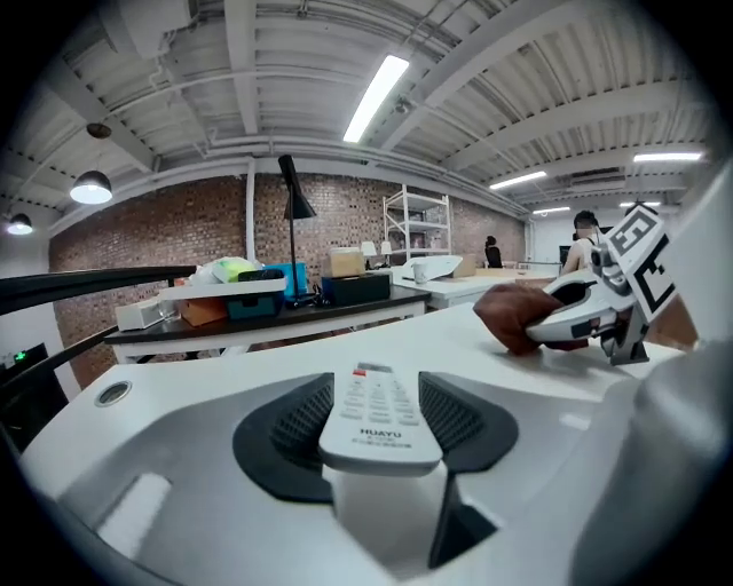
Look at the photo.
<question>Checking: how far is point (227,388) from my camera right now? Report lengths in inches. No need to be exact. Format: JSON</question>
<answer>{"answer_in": 6}</answer>
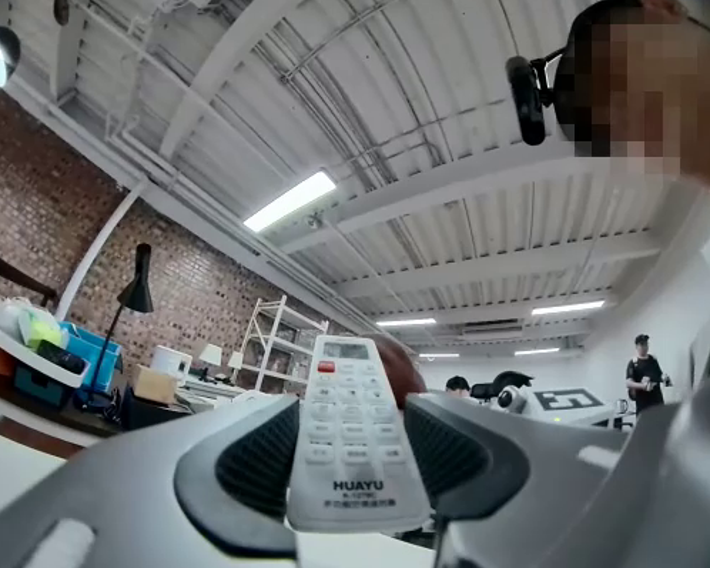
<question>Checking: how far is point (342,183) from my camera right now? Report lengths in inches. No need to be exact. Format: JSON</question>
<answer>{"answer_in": 88}</answer>
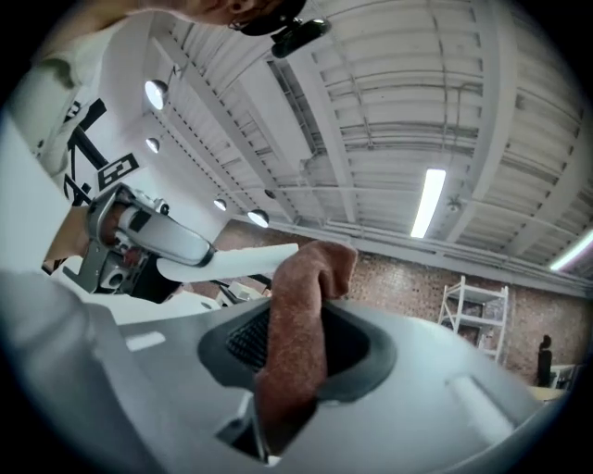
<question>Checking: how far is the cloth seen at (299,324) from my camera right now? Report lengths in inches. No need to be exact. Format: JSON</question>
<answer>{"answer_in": 3}</answer>
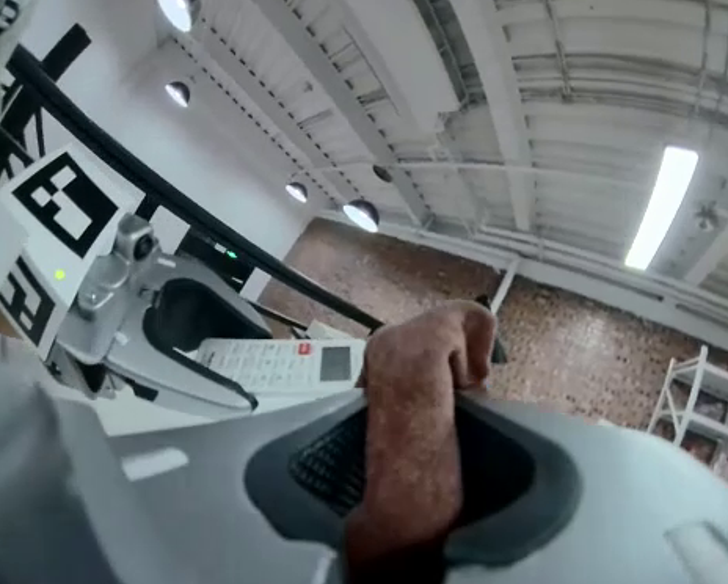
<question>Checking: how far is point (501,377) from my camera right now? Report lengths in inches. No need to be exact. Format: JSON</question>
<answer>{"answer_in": 91}</answer>
